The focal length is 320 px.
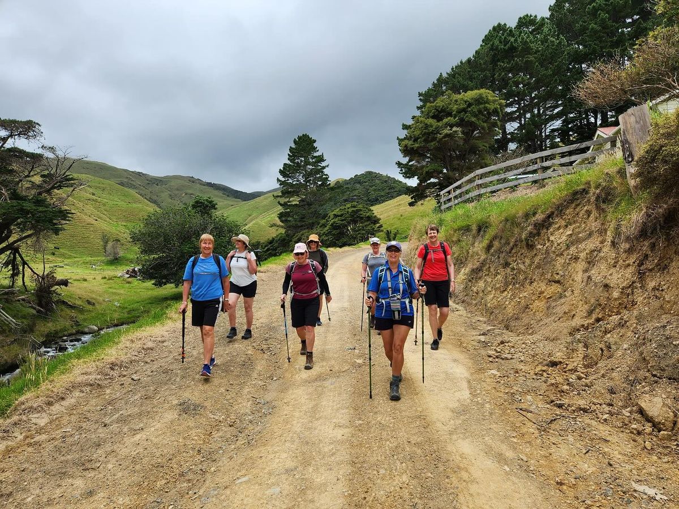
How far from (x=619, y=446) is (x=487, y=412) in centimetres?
134

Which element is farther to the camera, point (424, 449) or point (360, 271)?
point (360, 271)

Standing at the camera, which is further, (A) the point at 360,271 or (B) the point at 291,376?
(A) the point at 360,271

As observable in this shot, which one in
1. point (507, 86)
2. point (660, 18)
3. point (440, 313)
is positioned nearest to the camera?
point (440, 313)

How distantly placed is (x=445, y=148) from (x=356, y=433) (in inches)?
1041

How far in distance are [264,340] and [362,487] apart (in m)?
5.26

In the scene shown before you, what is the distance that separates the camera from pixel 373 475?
10.8 ft

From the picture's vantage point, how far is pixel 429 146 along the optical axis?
26.1 meters

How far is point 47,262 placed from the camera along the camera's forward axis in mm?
58062

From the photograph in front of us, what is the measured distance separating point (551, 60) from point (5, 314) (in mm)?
45945

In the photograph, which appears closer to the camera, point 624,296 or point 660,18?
point 624,296

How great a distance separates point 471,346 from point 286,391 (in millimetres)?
3892

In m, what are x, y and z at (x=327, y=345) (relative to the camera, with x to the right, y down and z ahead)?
(-0.26, 2.07, 7.32)

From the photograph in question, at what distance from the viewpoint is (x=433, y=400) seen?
4.67 m

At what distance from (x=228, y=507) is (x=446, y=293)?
205 inches

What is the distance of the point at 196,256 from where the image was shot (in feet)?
19.9

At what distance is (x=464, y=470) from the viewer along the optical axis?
3.27m

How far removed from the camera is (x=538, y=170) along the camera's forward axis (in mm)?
11047

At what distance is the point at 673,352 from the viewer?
12.7ft

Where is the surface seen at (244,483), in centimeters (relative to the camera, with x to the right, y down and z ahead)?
(-100, 239, 336)

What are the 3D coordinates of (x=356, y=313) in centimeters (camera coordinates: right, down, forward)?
(53, 182, 990)

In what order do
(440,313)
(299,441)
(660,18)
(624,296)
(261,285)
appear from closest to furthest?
(299,441), (624,296), (440,313), (261,285), (660,18)

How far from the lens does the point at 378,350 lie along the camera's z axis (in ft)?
22.6
